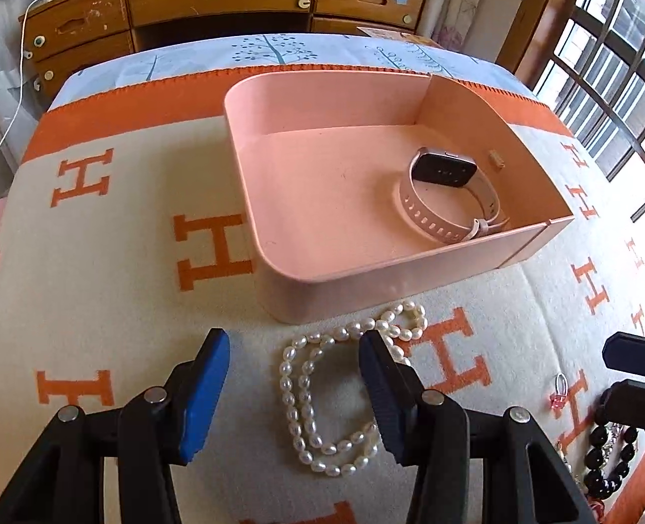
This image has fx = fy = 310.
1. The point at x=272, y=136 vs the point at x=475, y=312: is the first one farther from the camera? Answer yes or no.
yes
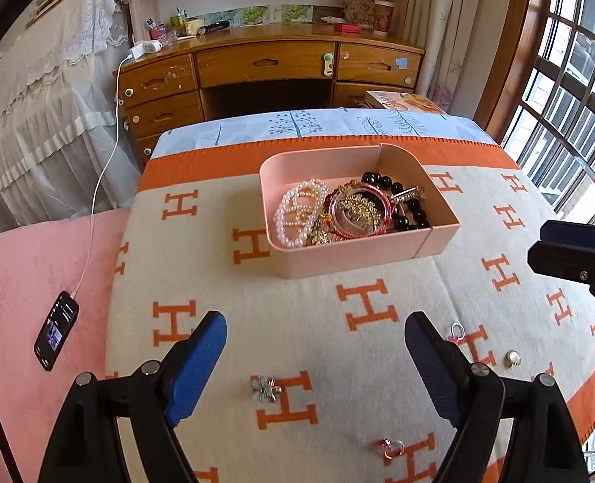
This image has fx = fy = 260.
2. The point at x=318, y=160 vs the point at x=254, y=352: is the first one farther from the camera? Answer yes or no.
yes
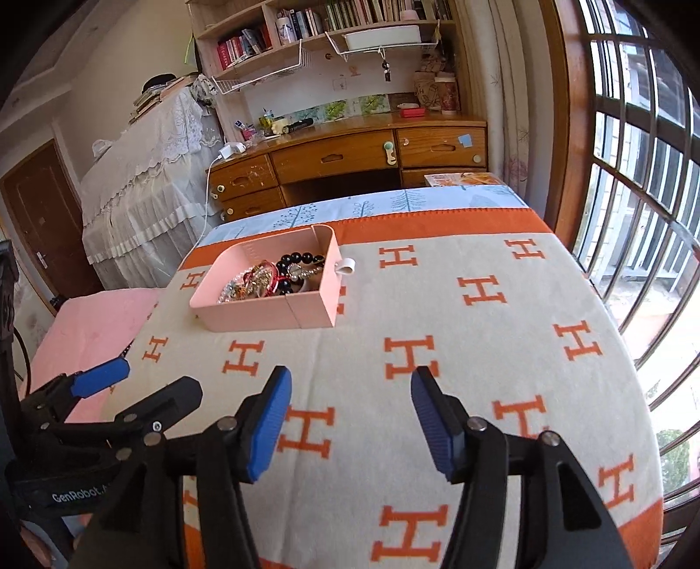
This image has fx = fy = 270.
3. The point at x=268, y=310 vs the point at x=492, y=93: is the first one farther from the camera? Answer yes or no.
no
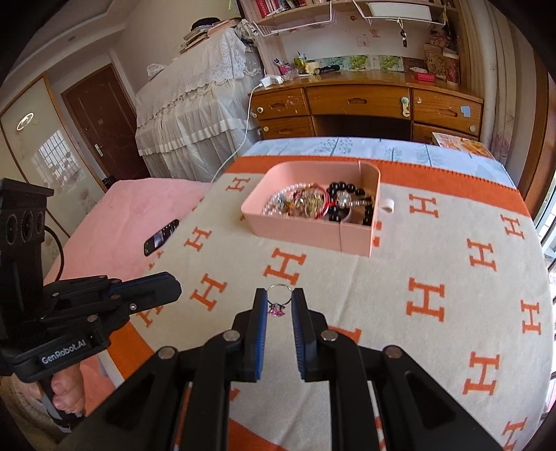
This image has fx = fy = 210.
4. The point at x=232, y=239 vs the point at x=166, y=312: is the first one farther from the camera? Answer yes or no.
yes
